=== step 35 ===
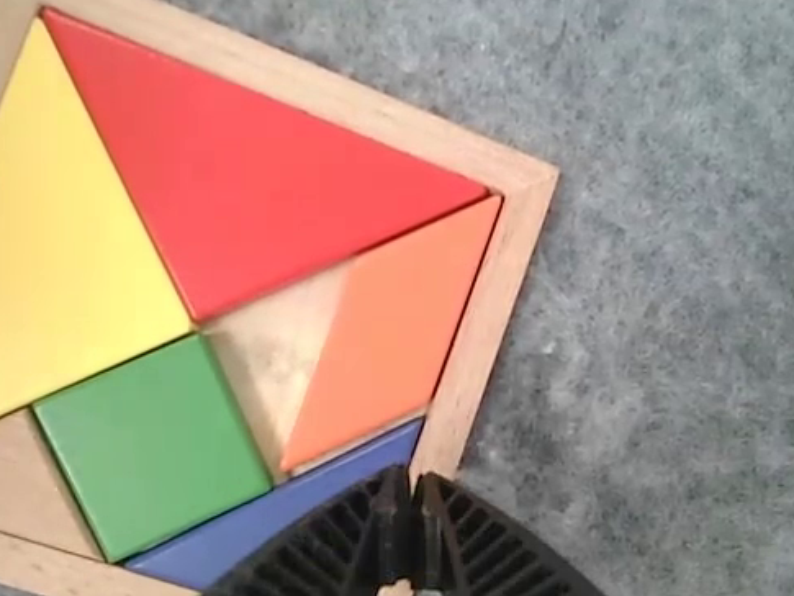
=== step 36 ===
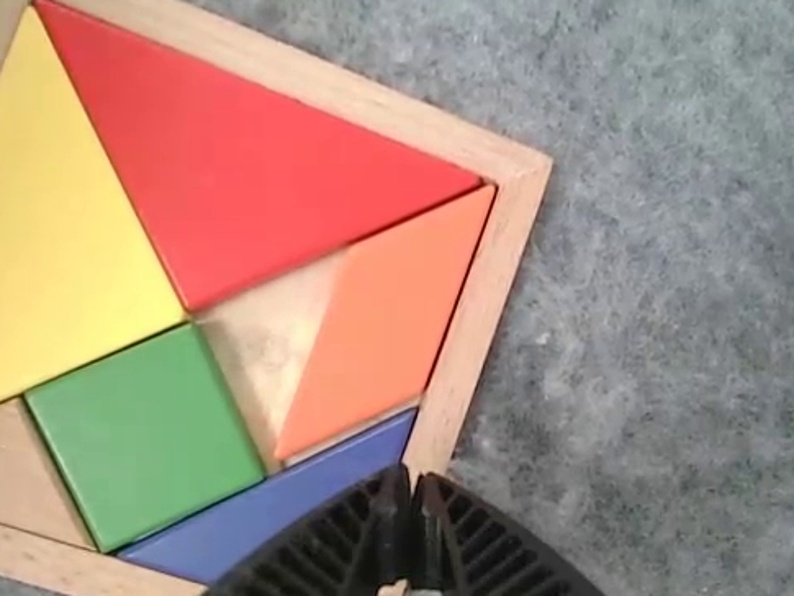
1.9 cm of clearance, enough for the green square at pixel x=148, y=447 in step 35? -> No
